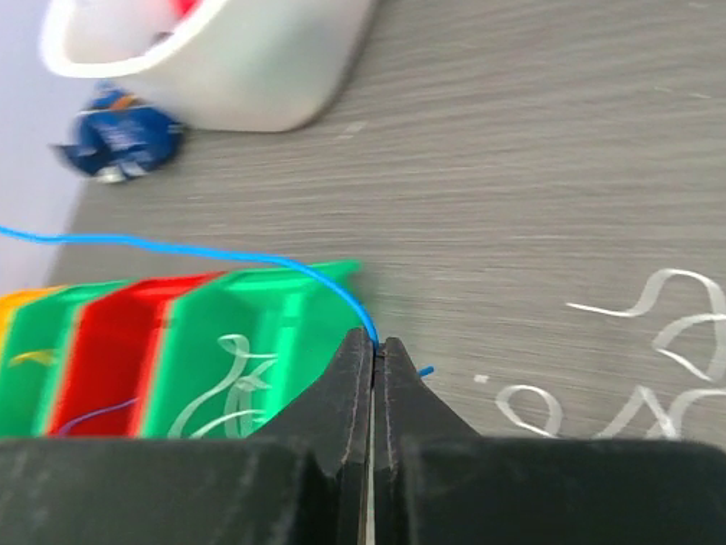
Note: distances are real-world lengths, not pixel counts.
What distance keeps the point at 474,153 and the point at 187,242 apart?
29.7 cm

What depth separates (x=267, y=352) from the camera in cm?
43.6

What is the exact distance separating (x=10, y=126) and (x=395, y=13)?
51.9 centimetres

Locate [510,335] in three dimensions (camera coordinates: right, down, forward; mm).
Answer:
(88, 37, 332)

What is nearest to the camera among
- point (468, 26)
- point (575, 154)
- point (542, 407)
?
point (542, 407)

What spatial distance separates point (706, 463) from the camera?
0.111 ft

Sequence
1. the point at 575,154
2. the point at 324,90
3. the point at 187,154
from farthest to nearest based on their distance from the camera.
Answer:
the point at 187,154, the point at 324,90, the point at 575,154

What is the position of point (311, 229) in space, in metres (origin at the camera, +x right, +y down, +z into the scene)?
(-0.041, -0.034, 0.457)

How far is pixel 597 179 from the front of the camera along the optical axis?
332 millimetres

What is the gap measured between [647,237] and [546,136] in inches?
3.82

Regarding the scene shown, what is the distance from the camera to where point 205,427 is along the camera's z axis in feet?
1.308

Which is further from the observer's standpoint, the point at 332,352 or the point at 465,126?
the point at 465,126

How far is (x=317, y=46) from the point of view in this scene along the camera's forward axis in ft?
1.466

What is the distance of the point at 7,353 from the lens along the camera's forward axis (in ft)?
1.713

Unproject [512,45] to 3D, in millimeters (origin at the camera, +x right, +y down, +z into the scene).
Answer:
(107, -163, 402)

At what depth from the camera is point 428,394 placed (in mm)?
101

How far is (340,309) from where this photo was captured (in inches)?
14.67

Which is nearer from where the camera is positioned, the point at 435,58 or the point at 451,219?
the point at 451,219

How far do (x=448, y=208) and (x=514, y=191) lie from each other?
0.156 ft

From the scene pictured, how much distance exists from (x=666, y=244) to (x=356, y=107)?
0.898 feet

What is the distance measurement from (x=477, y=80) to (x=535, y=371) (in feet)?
0.715

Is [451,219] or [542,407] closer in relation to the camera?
[542,407]

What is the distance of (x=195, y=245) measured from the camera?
0.540 meters
